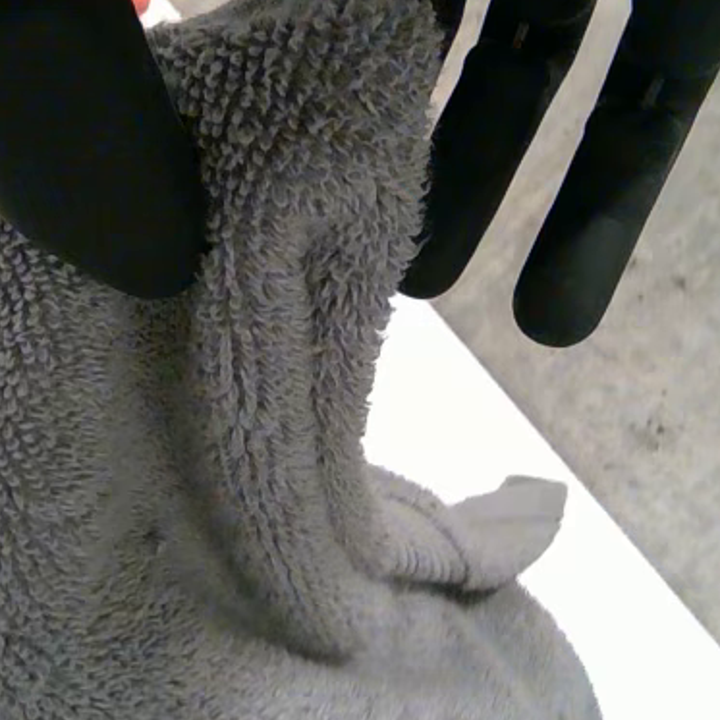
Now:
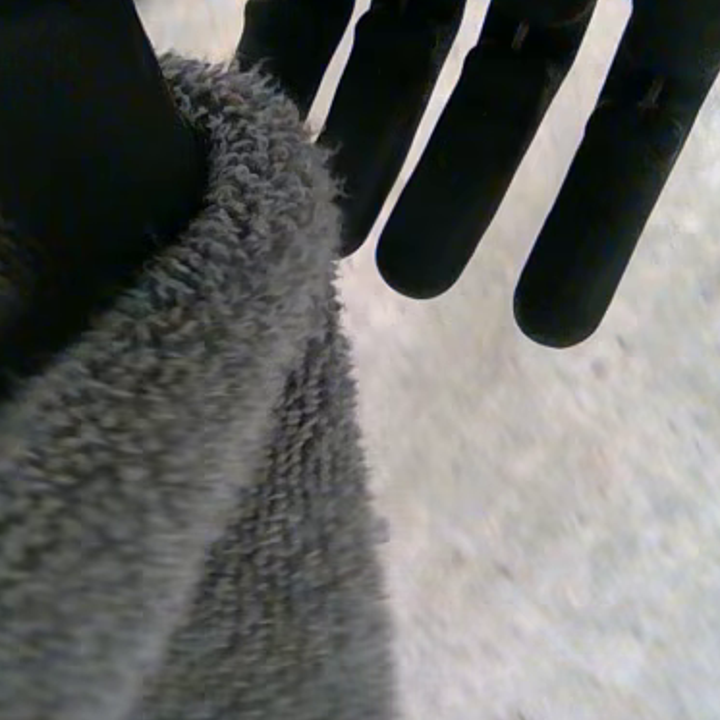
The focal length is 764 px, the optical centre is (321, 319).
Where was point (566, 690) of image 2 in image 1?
[716, 407]
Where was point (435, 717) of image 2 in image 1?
[566, 412]
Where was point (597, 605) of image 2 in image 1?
out of view
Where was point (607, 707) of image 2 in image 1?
out of view
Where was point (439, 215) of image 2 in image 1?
moved
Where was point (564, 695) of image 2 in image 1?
[713, 412]
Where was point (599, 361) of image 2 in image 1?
out of view
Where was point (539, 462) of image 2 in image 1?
out of view
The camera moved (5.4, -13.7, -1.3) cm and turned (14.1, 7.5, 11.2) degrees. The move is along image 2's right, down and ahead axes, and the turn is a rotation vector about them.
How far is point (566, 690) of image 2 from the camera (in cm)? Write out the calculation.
Same point in image 1: (716, 407)
Lens distortion: small
With the camera's turn undone = (716, 407) rotated by (-14.1, -7.5, -11.2) degrees = (639, 524)
Shift in y = 524 − 690 = -166 px
Pixels from centre = 524 − 319 = 205 px
Depth = (focal length × move down − pixels from centre × move ahead) ÷ shift = (764 × (-13.7) − 205 × (-1.3)) ÷ (-166) = (-10466.8 − (-266.5)) ÷ (-166) = -10200.3 ÷ (-166) = 61.4 cm
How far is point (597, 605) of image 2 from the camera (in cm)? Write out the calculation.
Same point in image 1: out of view, so can't triangulate
Estimated depth ≈ 60.5 cm
